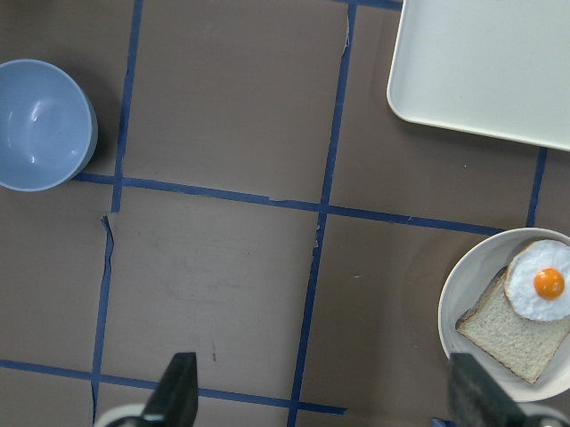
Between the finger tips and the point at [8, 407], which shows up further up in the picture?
the finger tips
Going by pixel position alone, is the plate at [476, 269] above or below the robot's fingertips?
above
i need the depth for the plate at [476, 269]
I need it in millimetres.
475 mm
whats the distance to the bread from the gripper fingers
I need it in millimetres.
413 mm
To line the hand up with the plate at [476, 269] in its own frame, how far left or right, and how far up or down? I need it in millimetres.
right: 202 mm, down: 40 mm
